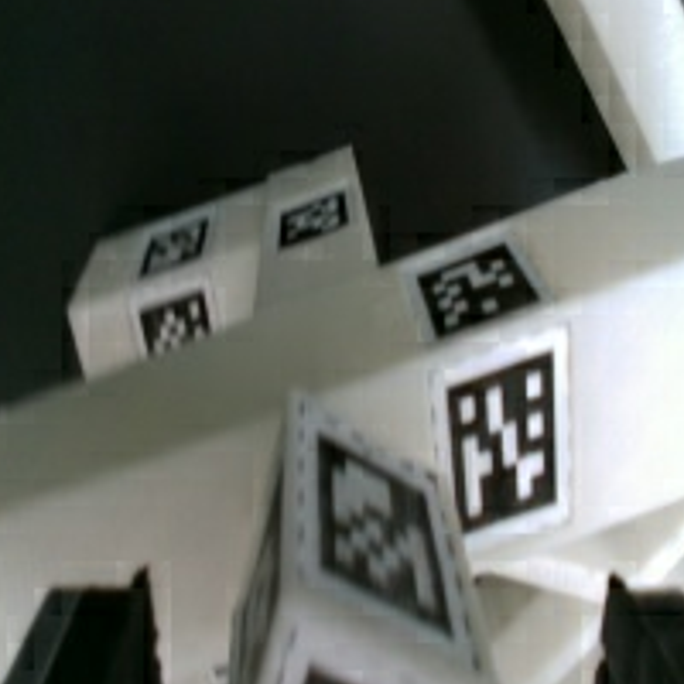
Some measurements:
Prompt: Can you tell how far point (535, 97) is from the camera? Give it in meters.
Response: 0.185

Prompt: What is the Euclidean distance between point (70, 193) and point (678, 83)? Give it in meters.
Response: 0.192

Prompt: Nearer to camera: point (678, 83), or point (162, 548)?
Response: point (162, 548)

